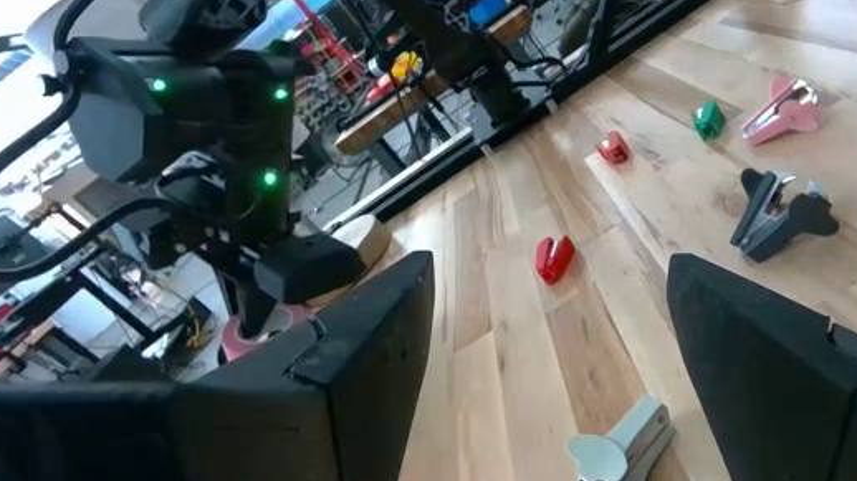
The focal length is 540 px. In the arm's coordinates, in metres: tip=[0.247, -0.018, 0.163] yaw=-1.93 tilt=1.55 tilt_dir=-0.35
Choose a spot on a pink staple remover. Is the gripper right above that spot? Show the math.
Pink staple remover: pixel (786, 114)
Going straight down, the gripper lands: below the image
Offset right in the image: about 0.139 m
Offset up in the image: about 0.281 m
Image right, in the arm's axes = (cos(yaw), sin(yaw)) = (cos(-1.93), sin(-1.93)) = (-0.352, -0.936)
Image up, in the arm's axes = (-sin(yaw), cos(yaw)) = (0.936, -0.352)
Move = offset right * image right + offset up * image up = 0.139 * (-0.352, -0.936) + 0.281 * (0.936, -0.352) = (0.214, -0.229) m
Target = tip + move = (0.247, -0.018) + (0.214, -0.229) = (0.461, -0.247) m
Distance to move = sqrt(0.214^2 + (-0.229)^2) = 0.313 m
Lined up (within 0.02 m)? 0.313 >= 0.02, so no
